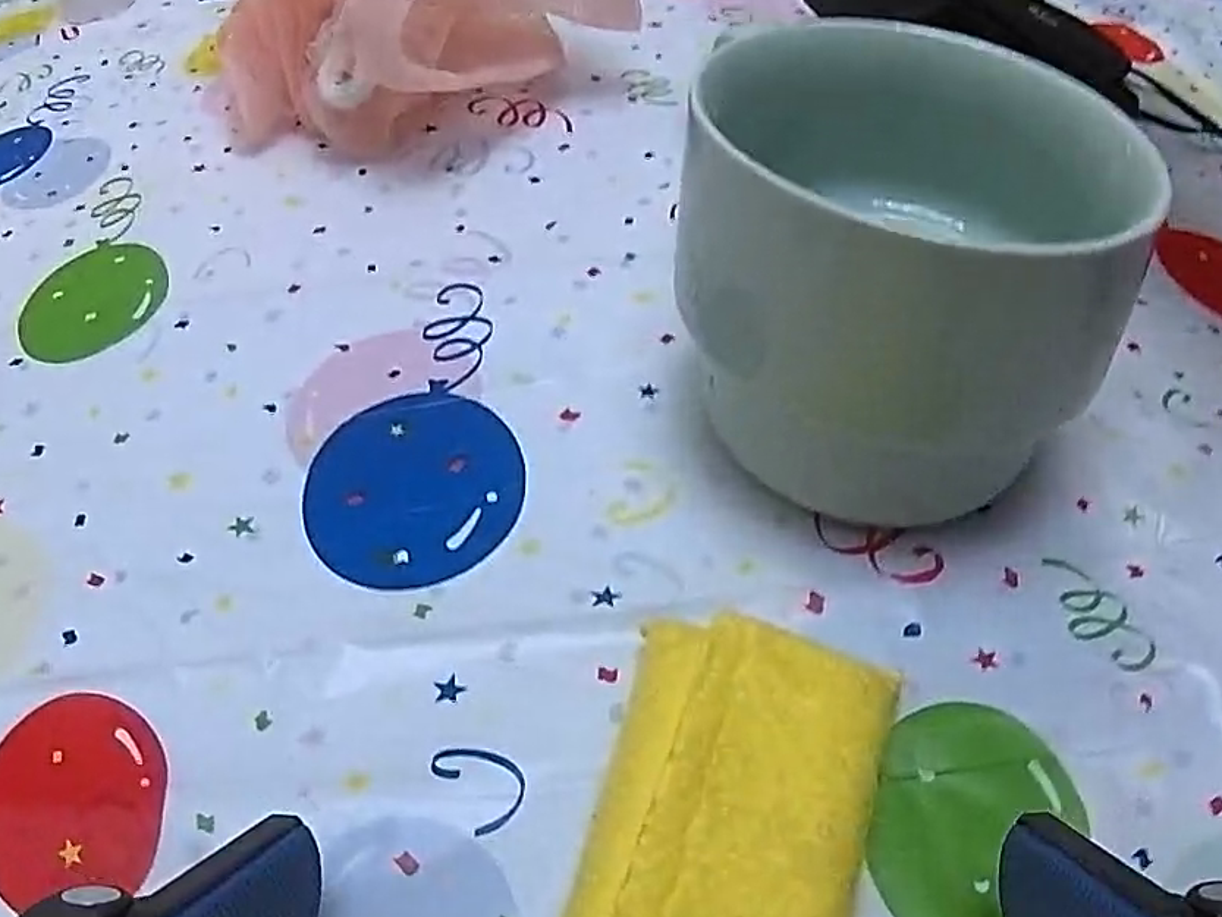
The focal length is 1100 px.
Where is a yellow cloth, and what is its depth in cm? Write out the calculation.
Location: (710, 914)
Endpoints: (582, 860), (849, 915)
Apparent size = sqrt((849 - 582)^2 + (915 - 860)^2) = 273 px
Actual size ≈ 3.8 cm
Distance from the camera = focal length * actual size / apparent size = 1100 * 3.8 / 273 = 15.3 cm
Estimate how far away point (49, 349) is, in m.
0.236
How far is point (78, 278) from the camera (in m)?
0.256
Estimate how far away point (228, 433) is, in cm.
21.9
